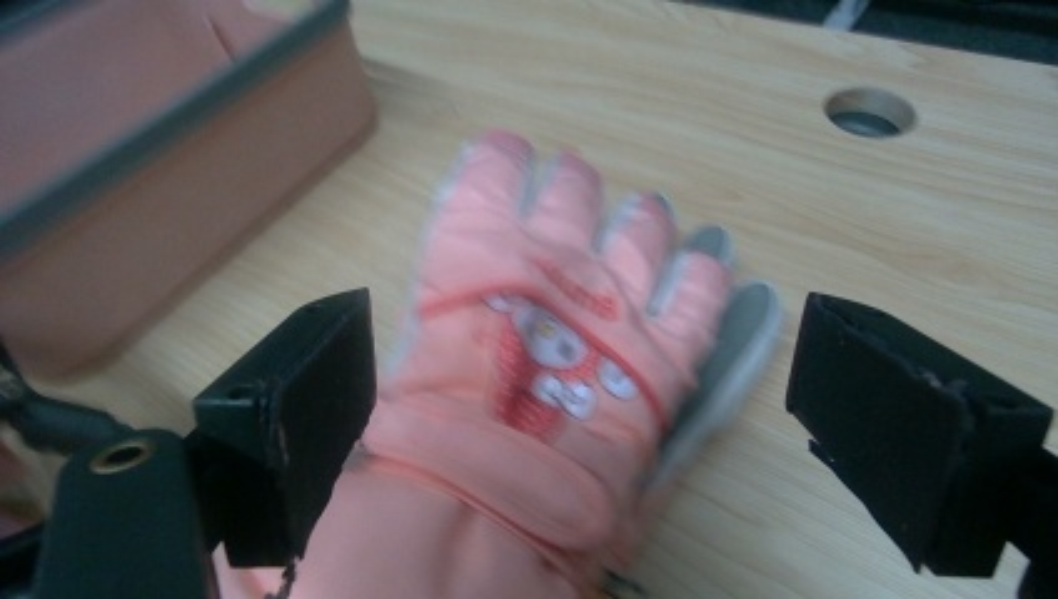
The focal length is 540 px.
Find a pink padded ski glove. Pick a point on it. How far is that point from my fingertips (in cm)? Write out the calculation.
Where the fingertips would meet: pixel (571, 330), depth ≈ 11.2 cm
Pink padded ski glove: pixel (567, 313), depth ≈ 16.4 cm
Forward = object depth - fingertip depth = 16.4 - 11.2 = 5.2 cm
Right of the fingertips ≈ 0.3 cm
Down from the fingertips ≈ -0.2 cm
Straight-line distance = sqrt(forward^2 + right^2 + down^2) = sqrt(5.2^2 + 0.3^2 + (-0.2)^2) = 5.2 cm
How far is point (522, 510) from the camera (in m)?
0.132
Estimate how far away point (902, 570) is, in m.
0.183
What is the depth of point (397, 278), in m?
0.286
